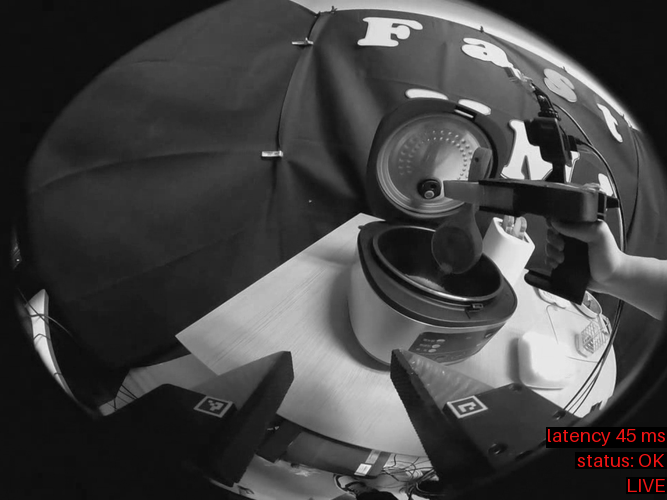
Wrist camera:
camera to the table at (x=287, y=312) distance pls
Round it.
The depth is 38 centimeters.

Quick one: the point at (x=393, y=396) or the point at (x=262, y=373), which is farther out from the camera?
The point at (x=393, y=396), I'd say.

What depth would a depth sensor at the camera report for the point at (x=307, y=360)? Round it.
Depth: 29 centimeters.

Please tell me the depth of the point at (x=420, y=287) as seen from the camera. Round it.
Maybe 22 centimeters.

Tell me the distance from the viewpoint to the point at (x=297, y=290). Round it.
That's 44 centimeters.

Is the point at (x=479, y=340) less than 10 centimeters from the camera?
No

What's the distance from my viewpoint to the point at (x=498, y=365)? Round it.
26 centimeters, roughly.

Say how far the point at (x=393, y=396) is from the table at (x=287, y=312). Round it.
They're about 24 centimeters apart.

